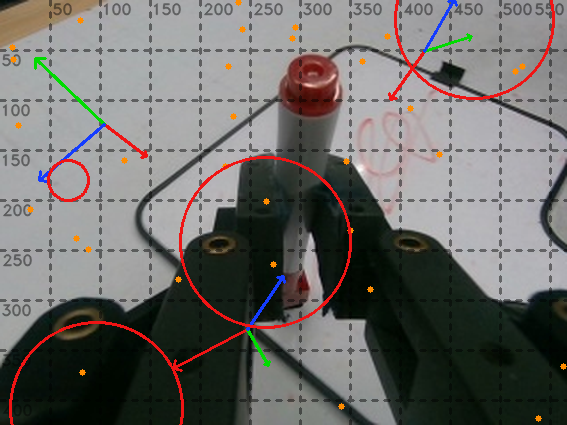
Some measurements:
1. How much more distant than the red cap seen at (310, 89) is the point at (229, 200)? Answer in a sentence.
Depth difference is 116 millimetres.
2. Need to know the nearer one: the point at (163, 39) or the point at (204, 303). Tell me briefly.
The point at (204, 303).
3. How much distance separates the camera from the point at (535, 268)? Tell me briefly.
Estimated at 175 millimetres.
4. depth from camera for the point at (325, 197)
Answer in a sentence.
The camera is 97 millimetres from the point at (325, 197).
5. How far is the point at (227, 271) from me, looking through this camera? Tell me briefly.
Maybe 69 millimetres.
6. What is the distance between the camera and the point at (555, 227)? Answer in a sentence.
It's about 192 millimetres away.
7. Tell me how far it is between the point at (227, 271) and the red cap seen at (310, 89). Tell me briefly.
Straight line: 41 millimetres.
